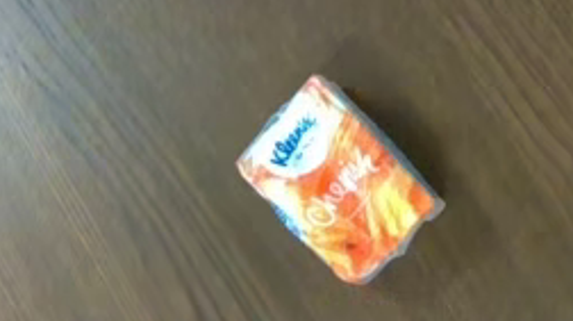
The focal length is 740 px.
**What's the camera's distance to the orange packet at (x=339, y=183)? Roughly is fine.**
Roughly 30 cm from the viewpoint.

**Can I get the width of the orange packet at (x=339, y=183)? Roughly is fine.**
My estimate is 8 cm.

